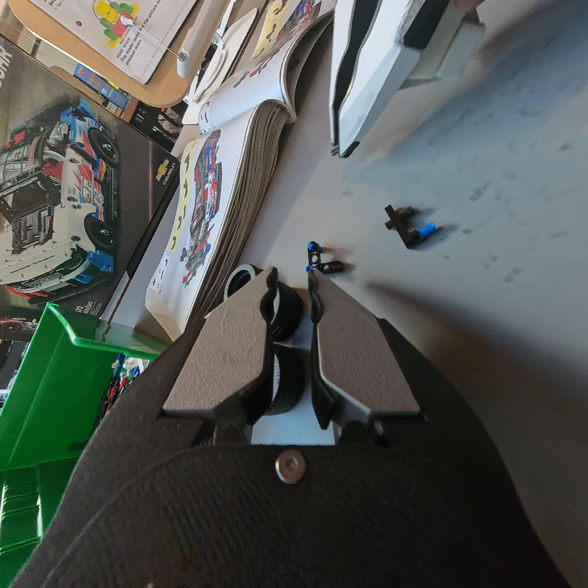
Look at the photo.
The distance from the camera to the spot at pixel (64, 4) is 33.7 centimeters.
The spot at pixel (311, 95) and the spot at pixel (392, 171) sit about 15.7 centimeters from each other.
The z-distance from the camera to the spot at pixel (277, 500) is 4.5 centimeters.
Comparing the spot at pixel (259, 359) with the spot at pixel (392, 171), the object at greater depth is the spot at pixel (392, 171).
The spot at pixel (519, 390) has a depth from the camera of 9.1 centimeters.
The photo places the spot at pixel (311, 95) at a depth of 24.7 centimeters.
